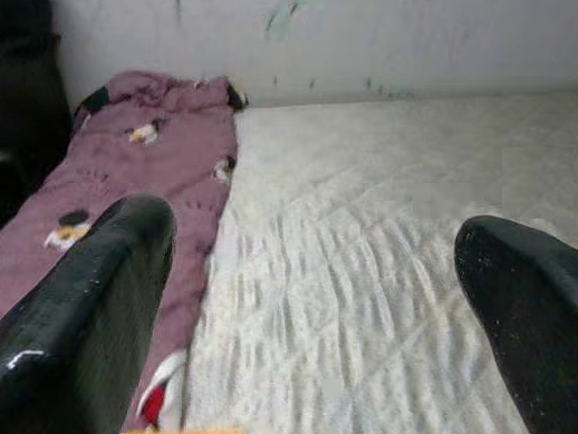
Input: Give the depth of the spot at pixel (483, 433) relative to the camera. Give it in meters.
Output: 0.48 m
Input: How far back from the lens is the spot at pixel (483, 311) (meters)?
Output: 0.09 m
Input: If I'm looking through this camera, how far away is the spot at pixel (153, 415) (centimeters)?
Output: 49 cm
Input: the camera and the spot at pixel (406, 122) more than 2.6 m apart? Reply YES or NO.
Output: NO
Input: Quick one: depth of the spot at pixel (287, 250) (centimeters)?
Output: 77 cm
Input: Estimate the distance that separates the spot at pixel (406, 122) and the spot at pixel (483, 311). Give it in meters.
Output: 1.29 m
